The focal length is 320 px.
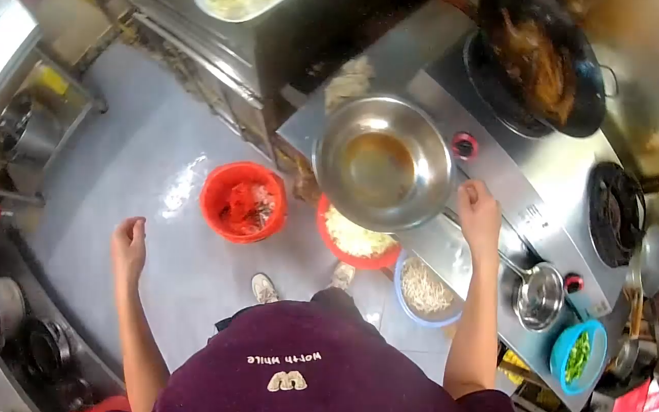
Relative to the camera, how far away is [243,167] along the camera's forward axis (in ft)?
3.583

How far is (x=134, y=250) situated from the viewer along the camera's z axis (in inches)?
16.28

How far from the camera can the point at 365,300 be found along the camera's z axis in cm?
142.2

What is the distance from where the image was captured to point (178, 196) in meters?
1.422

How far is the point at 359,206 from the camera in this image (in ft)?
2.143

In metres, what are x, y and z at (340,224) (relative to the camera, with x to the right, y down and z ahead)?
(0.037, 0.063, 1.047)

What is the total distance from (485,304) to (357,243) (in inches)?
27.27

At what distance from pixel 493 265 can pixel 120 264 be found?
0.554m

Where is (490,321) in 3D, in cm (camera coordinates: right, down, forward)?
(22.9, 15.9, 38.0)

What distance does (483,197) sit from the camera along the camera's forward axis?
1.394 ft

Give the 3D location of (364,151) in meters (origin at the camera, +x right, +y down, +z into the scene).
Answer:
(0.076, -0.119, 0.674)

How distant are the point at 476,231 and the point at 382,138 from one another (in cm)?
34.3

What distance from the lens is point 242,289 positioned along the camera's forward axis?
4.454 feet

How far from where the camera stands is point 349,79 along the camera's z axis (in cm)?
61.9

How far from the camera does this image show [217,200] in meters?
1.122
